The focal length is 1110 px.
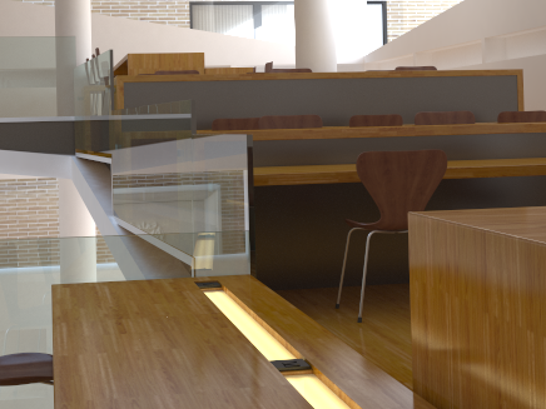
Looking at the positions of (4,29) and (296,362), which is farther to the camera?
(4,29)

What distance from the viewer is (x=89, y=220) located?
13265mm

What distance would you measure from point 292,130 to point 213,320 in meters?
2.26

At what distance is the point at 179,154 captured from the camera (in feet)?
18.7

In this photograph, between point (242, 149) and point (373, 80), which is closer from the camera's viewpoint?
point (242, 149)

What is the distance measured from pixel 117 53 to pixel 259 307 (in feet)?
38.8

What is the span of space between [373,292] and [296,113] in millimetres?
3236

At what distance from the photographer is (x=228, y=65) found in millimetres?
15366

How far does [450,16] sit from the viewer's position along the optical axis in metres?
12.3

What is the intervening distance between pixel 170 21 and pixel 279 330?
12.6 m

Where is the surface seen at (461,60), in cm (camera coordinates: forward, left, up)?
(1261, -215, 164)

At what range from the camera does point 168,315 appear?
346 centimetres

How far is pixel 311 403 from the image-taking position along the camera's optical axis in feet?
8.02

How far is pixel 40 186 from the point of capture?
15.2 meters

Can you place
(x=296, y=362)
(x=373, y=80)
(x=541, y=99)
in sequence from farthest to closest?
(x=541, y=99), (x=373, y=80), (x=296, y=362)

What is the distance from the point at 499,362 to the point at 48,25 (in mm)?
13485

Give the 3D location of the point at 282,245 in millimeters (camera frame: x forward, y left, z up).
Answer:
(5473, -45, -199)

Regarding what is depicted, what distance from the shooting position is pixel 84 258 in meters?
4.30

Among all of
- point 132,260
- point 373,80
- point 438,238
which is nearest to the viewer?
point 438,238

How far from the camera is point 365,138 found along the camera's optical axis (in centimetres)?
558

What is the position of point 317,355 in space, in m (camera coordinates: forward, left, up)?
(2.83, -0.11, -0.38)

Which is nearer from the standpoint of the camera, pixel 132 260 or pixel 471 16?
pixel 132 260

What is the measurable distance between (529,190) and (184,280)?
2243 mm
